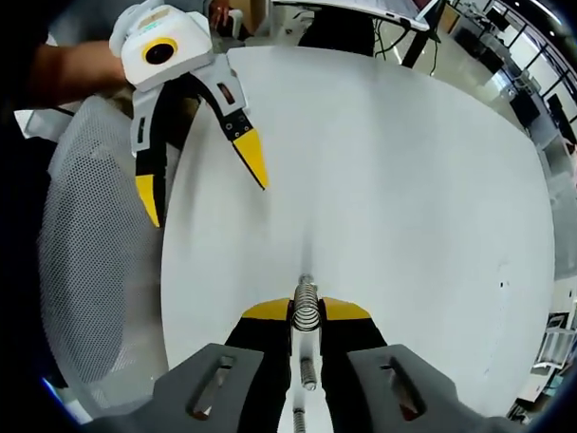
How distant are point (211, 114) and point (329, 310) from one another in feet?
1.021

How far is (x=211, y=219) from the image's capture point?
0.770 feet

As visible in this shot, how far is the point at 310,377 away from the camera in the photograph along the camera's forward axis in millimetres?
165

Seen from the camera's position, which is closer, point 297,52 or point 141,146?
point 141,146

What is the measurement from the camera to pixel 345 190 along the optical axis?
0.242 meters

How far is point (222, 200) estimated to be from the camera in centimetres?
24.0

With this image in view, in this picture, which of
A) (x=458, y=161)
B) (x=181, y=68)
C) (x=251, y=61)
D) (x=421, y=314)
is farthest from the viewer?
(x=251, y=61)

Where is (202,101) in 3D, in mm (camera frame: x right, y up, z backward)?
(-150, 196, -281)

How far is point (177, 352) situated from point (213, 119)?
34.4cm

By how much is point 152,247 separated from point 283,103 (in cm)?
28.9

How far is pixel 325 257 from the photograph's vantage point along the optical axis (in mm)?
224

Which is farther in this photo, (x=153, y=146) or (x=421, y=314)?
(x=421, y=314)

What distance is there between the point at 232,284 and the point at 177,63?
9.03 inches

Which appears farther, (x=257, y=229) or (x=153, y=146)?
(x=257, y=229)

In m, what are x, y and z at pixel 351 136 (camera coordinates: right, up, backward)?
(0.089, 0.115, -0.261)

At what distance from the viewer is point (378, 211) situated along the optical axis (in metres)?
0.236

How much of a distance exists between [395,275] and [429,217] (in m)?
0.099

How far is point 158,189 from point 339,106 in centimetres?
27.4

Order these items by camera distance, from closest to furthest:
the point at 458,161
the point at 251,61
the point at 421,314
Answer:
the point at 421,314 < the point at 458,161 < the point at 251,61

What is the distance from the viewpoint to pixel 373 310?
0.208 m

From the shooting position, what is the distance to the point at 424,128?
0.887 ft

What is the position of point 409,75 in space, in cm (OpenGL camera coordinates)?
(26.9, 31.9, -30.7)

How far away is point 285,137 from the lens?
260 millimetres
